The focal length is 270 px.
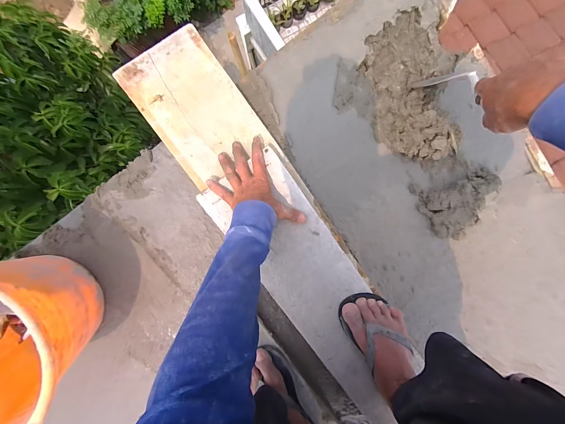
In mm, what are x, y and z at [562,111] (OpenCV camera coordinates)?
(272, -98, 264)

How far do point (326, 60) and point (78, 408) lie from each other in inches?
35.61

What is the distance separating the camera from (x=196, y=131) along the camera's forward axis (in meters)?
0.518

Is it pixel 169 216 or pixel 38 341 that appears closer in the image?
pixel 38 341

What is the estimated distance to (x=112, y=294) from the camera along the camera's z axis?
22.72 inches

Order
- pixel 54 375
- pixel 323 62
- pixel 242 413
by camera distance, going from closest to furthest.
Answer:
pixel 242 413, pixel 54 375, pixel 323 62

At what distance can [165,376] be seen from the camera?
24.0cm

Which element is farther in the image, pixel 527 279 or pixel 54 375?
pixel 527 279

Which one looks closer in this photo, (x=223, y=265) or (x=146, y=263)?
(x=223, y=265)

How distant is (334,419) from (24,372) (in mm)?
587

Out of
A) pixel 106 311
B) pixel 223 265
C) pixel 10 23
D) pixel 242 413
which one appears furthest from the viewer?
pixel 10 23

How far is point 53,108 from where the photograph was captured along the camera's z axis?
205.5 centimetres

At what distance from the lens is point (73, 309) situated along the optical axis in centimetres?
46.1

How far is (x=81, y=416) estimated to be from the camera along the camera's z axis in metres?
0.607

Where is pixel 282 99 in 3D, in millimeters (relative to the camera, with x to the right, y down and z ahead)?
(0, -221, 533)

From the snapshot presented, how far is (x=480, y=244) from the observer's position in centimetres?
57.8

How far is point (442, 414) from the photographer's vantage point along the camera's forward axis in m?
0.421

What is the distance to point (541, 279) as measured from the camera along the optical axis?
0.577 metres

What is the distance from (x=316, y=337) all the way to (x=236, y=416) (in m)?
0.345

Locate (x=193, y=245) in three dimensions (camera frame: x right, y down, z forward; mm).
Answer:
(-184, 70, 565)

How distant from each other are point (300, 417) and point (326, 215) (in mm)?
401

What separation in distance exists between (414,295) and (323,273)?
0.215 metres

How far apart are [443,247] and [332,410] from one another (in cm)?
43.5
